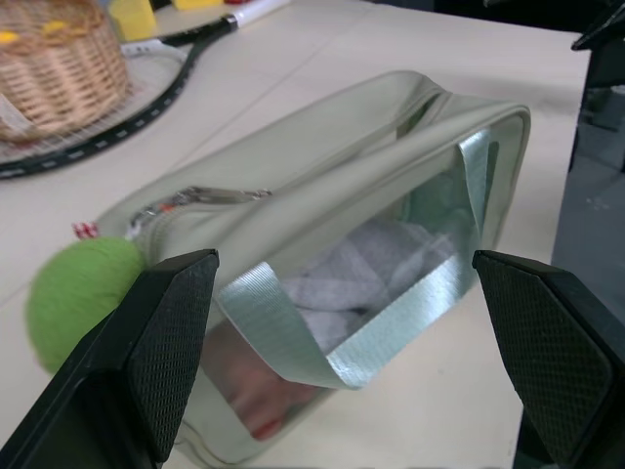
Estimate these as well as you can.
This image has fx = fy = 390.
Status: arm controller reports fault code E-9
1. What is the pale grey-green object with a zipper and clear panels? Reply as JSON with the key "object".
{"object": "zippered pouch"}
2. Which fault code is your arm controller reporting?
Fault code E-9
3. What's the z-distance of pixel (268, 192) from the camera in metres?
0.180 meters.
4. Any idea how far the fuzzy ball seen at (83, 292) is from pixel (462, 249) in metres?
0.208 meters.
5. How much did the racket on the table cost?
I can't tell the racket's price from this photo.
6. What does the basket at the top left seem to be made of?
It seems to be made of woven wicker.
7. Give me the direct distance from pixel (203, 191) to pixel (378, 161). Report lengths in metres.
0.082 meters.
